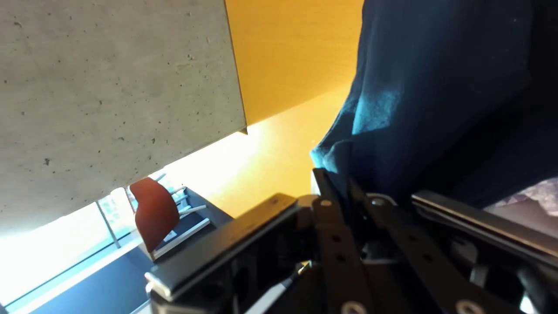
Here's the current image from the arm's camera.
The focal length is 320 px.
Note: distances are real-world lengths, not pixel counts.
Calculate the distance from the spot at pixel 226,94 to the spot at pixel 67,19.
The estimated distance from the spot at pixel 67,19 to the spot at pixel 226,94 is 395 millimetres.
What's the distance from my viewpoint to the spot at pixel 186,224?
The camera is separated from the spot at pixel 186,224 by 3612 millimetres.
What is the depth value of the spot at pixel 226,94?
Measured from the camera, the spot at pixel 226,94 is 896 millimetres away.
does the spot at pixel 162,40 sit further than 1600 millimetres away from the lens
No.
